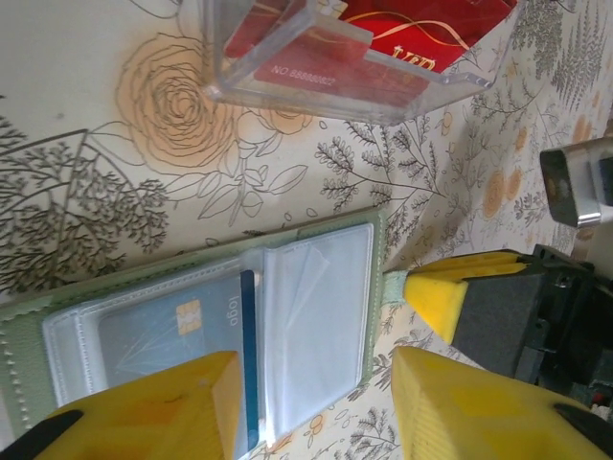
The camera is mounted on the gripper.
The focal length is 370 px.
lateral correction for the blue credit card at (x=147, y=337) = left
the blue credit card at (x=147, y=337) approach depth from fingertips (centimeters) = 1.9
